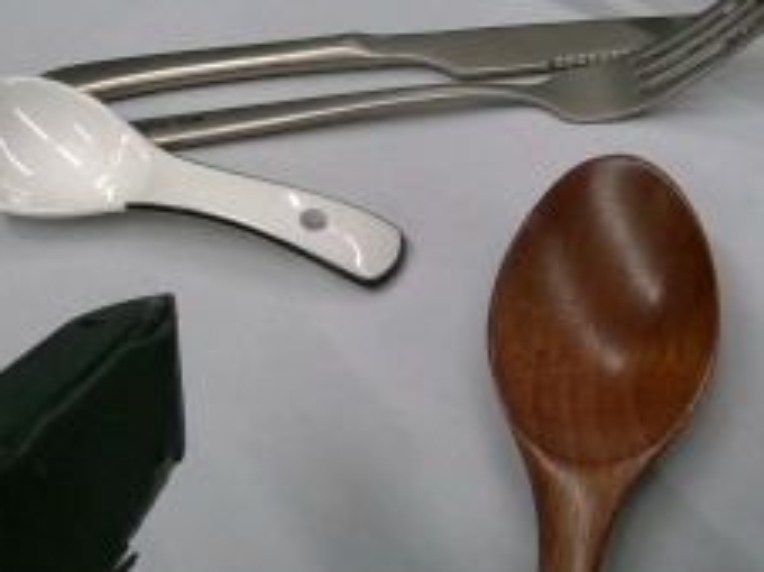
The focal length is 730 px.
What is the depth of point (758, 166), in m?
0.17
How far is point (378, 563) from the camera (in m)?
0.12
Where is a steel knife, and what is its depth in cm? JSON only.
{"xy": [398, 48], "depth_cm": 21.3}
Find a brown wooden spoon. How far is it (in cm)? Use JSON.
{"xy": [600, 304], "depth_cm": 13.6}
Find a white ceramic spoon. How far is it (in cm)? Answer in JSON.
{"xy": [45, 146], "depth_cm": 19.2}
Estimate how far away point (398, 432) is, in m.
0.14
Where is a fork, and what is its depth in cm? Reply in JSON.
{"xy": [668, 68], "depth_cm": 18.3}
